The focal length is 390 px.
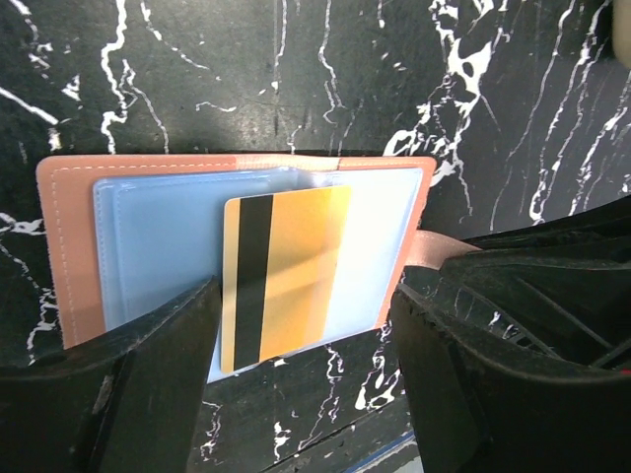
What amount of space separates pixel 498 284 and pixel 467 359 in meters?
0.127

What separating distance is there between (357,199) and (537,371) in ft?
0.361

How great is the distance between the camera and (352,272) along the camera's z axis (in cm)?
18.6

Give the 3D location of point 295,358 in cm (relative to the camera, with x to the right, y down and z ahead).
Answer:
(-0.7, 6.5, 21.1)

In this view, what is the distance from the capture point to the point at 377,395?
0.283m

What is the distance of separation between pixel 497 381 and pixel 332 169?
0.108m

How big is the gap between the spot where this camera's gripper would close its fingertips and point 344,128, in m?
0.066

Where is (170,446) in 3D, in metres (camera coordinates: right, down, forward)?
(-0.035, 0.052, 0.096)

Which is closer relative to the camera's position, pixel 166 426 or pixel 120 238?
pixel 166 426

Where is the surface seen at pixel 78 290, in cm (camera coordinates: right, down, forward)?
(-7.5, 1.7, 12.5)

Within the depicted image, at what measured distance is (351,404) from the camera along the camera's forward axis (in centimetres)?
27.0

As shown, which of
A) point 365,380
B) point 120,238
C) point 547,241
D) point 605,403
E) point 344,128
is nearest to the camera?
point 605,403

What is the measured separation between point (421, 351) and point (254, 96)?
96mm

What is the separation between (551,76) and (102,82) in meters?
0.219

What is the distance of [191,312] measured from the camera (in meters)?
0.113

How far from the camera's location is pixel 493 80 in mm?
186

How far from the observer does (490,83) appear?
7.29 inches

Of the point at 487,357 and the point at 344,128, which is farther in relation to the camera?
the point at 344,128

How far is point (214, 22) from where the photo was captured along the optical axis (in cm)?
11.4

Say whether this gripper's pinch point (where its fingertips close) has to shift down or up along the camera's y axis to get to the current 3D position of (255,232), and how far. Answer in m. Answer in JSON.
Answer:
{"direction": "up", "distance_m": 0.022}

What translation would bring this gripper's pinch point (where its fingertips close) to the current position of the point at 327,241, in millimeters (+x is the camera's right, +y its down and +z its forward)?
(10, -18, 17)

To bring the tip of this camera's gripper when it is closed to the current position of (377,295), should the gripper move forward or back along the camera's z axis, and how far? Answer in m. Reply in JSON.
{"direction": "forward", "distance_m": 0.057}

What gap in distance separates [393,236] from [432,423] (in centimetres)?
10.6

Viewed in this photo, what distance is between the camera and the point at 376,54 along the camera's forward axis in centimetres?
14.6

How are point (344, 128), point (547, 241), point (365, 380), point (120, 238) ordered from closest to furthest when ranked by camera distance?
point (120, 238), point (344, 128), point (547, 241), point (365, 380)

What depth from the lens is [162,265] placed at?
5.28 inches

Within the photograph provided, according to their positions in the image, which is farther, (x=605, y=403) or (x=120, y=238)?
(x=120, y=238)
